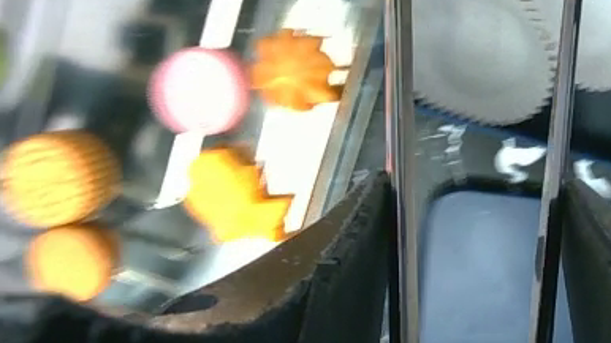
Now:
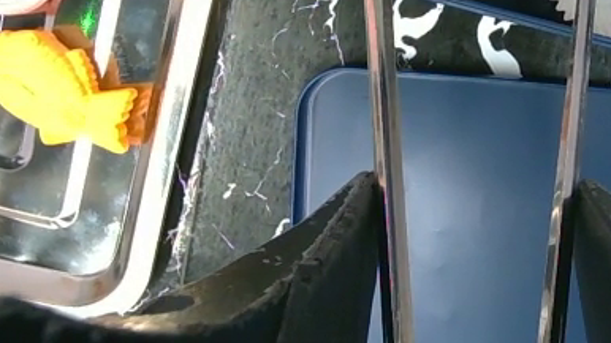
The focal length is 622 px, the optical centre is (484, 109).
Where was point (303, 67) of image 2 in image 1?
[428, 185]
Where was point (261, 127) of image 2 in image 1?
hidden
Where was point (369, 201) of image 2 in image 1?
on the gripper
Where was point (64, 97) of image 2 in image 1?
[239, 202]
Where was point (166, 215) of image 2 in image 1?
hidden
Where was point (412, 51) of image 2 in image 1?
[520, 177]
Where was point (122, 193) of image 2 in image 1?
hidden
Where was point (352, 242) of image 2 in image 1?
on the gripper
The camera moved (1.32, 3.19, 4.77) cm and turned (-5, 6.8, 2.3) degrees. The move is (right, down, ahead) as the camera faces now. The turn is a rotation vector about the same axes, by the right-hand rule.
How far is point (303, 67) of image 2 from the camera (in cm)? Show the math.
Match in image 1: (428, 185)
Lens distortion: small
With the camera's turn undone = (428, 185) rotated by (5, -6.8, -2.3) degrees = (355, 135)
Parallax in y = 135 - 67 = 68 px
Pixels from centre = 135 - 109 = 26 px
Depth = (focal length · move down - pixels from centre · move ahead) / parallax = (622 · 3.19 - 26 · 4.77) / 68 = (1984.18 - 124.02) / 68 = 1860.16 / 68 = 27.4 cm
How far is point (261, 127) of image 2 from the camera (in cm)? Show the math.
Match in image 1: hidden, so can't triangulate
Estimated depth ≈ 27.5 cm
